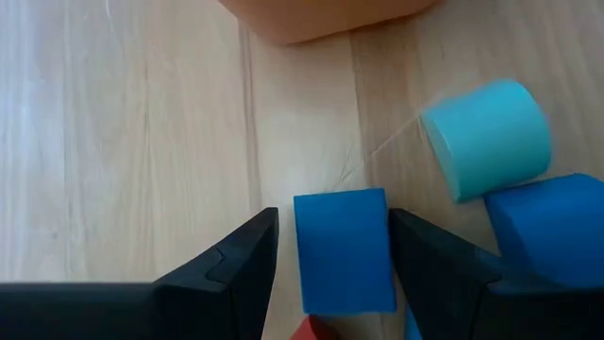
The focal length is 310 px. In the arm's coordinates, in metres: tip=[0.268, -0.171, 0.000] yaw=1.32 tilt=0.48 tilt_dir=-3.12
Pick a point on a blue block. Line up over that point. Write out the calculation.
Blue block: pixel (343, 247)
Going straight down, the gripper lands at: (332, 226)
Offset right in the image ≈ 0.004 m
Offset up in the image ≈ -0.006 m
Image right, in the arm's axes = (cos(yaw), sin(yaw)) = (cos(1.32), sin(1.32)) = (0.248, 0.969)
Image up, in the arm's axes = (-sin(yaw), cos(yaw)) = (-0.969, 0.248)
Move = offset right * image right + offset up * image up = 0.004 * (0.248, 0.969) + (-0.006) * (-0.969, 0.248) = (0.007, 0.002) m
Goal = tip + move = (0.268, -0.171) + (0.007, 0.002) = (0.275, -0.169) m
Distance to move = sqrt(0.007^2 + 0.002^2) = 0.007 m
Lined up before moving (within 0.02 m)? 0.007 < 0.02, so yes
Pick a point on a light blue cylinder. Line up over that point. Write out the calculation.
Light blue cylinder: pixel (487, 139)
Going straight down, the gripper lands at: (332, 226)
Offset right in the image ≈ 0.050 m
Offset up in the image ≈ 0.028 m
Image right, in the arm's axes = (cos(yaw), sin(yaw)) = (cos(1.32), sin(1.32)) = (0.248, 0.969)
Image up, in the arm's axes = (-sin(yaw), cos(yaw)) = (-0.969, 0.248)
Move = offset right * image right + offset up * image up = 0.050 * (0.248, 0.969) + 0.028 * (-0.969, 0.248) = (-0.015, 0.055) m
Goal = tip + move = (0.268, -0.171) + (-0.015, 0.055) = (0.253, -0.116) m
Distance to move = sqrt((-0.015)^2 + 0.055^2) = 0.057 m
Lined up before moving (within 0.02 m)? 0.057 >= 0.02, so no
